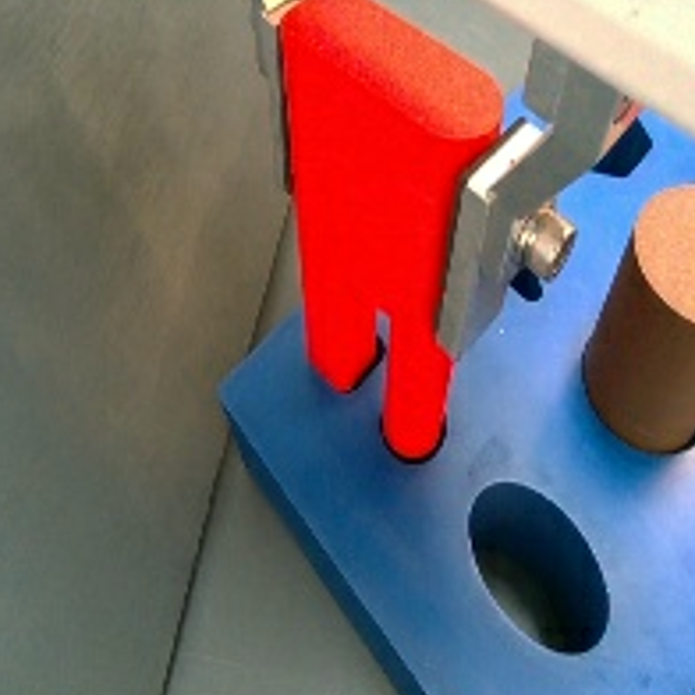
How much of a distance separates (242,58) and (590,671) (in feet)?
0.866

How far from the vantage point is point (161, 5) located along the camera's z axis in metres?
0.265

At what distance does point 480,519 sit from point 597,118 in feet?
0.419

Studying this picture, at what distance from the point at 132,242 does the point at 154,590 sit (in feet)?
0.343

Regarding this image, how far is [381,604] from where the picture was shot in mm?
167

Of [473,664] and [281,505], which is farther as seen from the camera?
[281,505]

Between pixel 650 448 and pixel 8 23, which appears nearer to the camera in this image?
pixel 650 448

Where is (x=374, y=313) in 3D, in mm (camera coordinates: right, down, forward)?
(8, -8, 178)

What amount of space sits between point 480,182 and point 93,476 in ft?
0.526

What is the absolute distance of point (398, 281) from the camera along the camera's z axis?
0.142m

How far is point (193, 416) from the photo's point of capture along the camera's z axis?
232 mm

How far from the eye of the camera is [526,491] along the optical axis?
0.181 meters

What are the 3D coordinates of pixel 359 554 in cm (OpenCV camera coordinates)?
(0.4, 4.9, 17.3)

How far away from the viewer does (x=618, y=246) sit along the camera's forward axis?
0.218 m

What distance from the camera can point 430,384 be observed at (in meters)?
0.161

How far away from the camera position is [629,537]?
0.559 ft

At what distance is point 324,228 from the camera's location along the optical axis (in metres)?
0.154

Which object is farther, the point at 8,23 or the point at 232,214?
the point at 232,214

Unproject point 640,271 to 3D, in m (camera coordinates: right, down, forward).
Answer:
(0.080, -0.016, 0.152)

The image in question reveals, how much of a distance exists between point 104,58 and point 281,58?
0.141 meters

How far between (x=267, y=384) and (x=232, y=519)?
57 millimetres

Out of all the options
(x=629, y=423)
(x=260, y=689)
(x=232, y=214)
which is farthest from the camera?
(x=232, y=214)

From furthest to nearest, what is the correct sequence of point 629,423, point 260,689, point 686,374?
point 260,689 → point 629,423 → point 686,374
